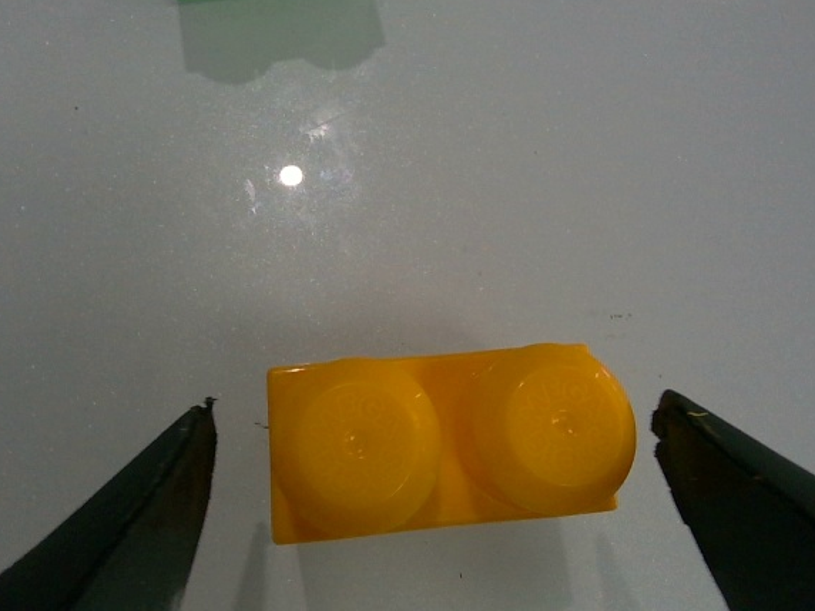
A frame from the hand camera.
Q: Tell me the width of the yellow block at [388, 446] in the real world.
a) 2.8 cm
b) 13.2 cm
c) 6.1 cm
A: a
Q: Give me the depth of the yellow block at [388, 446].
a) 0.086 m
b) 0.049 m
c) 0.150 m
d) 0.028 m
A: a
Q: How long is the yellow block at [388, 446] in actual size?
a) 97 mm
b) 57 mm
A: b
